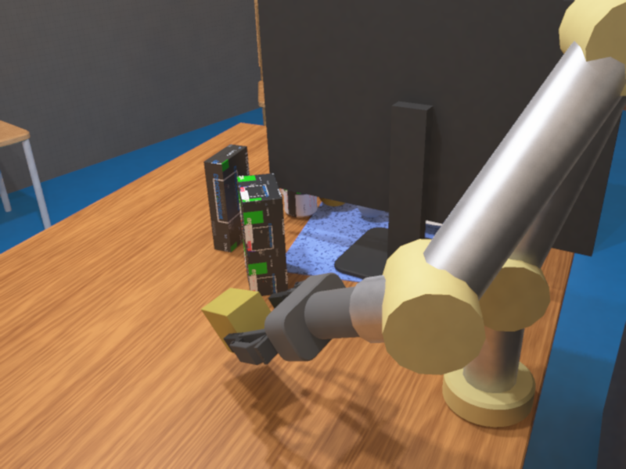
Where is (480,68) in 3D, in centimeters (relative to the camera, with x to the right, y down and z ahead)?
(23.0, -22.9, 85.4)

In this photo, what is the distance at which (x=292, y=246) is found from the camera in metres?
1.123

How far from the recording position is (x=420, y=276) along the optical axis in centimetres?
51.0

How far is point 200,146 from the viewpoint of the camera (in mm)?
1618

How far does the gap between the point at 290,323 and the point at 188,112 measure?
3418 mm

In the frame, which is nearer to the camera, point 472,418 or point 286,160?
point 472,418

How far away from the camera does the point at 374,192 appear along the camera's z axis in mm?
1030

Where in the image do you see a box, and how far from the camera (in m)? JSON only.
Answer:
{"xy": [225, 195], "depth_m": 1.063}

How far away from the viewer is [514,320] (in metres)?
0.662

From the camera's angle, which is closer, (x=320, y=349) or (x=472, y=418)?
(x=320, y=349)

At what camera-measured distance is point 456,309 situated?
489 mm

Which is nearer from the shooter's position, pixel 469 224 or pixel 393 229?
pixel 469 224

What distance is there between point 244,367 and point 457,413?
0.931 feet

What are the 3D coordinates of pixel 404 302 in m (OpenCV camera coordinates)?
(0.073, 0.054, 0.491)

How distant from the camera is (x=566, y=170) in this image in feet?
1.753

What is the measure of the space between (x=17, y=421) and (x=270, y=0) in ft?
2.308

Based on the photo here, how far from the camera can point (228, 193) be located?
1.070 m

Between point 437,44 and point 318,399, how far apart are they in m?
0.512
